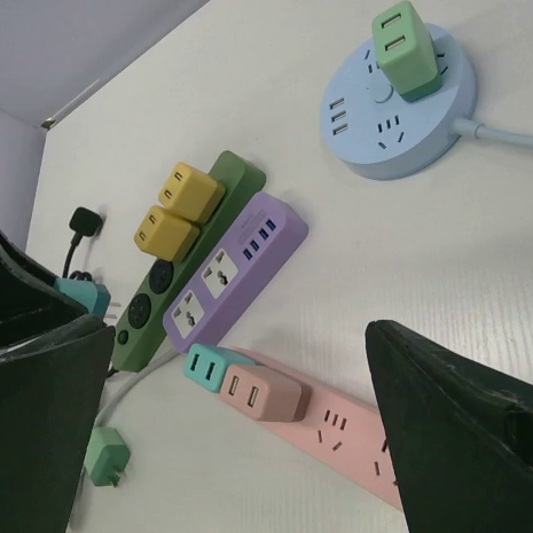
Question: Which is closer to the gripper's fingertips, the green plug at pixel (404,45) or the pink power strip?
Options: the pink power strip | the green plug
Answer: the pink power strip

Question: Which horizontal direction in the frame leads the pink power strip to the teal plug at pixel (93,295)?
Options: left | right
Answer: left

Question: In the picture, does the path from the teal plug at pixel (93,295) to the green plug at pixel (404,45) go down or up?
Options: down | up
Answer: up

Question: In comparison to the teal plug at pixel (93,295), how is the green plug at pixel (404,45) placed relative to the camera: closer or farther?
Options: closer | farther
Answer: closer

